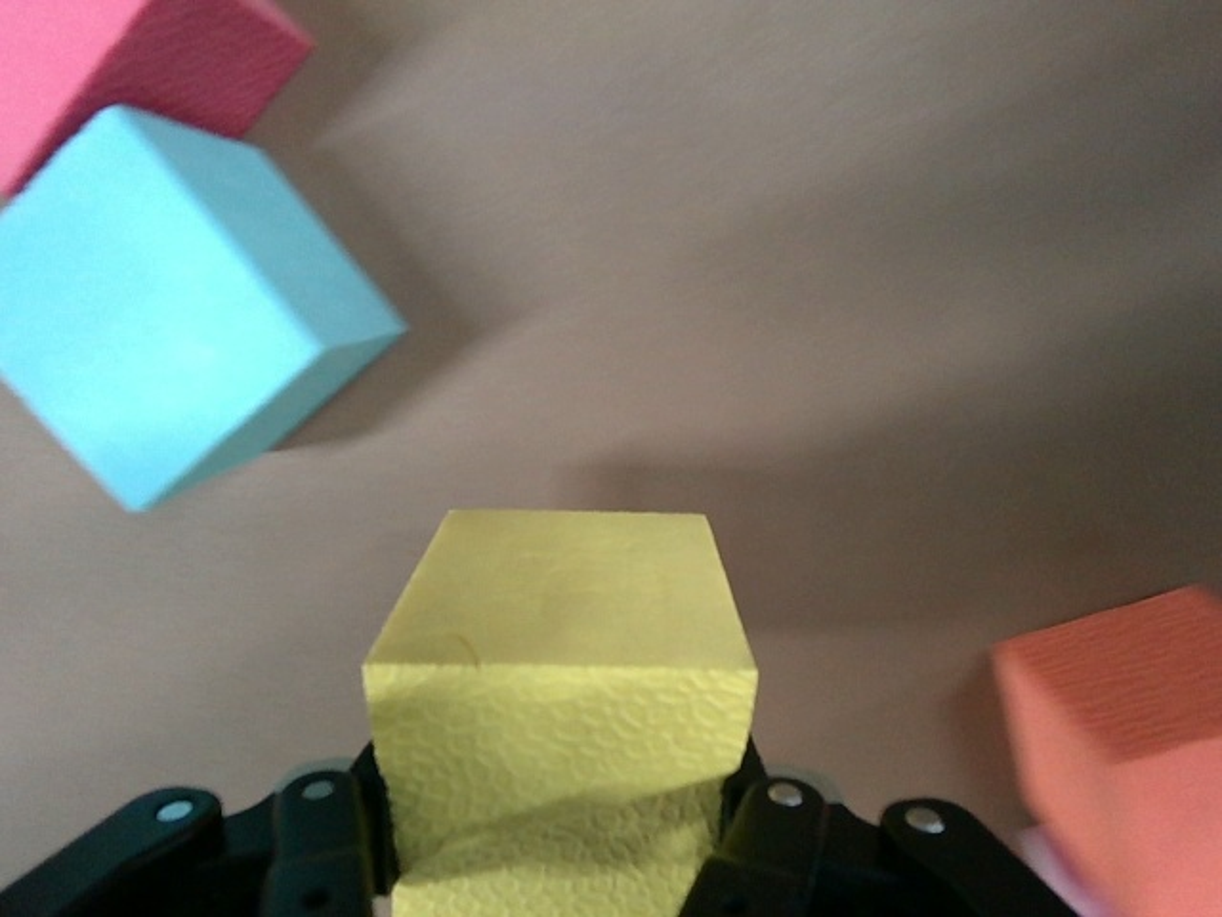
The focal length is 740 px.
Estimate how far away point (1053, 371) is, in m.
0.206
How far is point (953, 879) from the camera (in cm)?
9.4
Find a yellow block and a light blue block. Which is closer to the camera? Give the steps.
Yellow block: at (562, 669), depth ~ 11.1 cm
Light blue block: at (184, 310), depth ~ 15.0 cm
Compare the depths: 11.1 < 15.0
Answer: yellow block
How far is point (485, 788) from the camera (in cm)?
11.7
